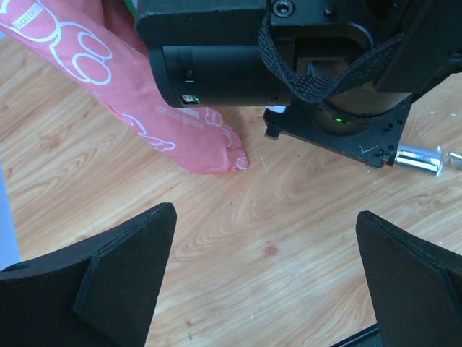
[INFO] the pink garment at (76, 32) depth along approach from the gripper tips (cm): 11.5
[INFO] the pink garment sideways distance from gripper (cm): left 12.4
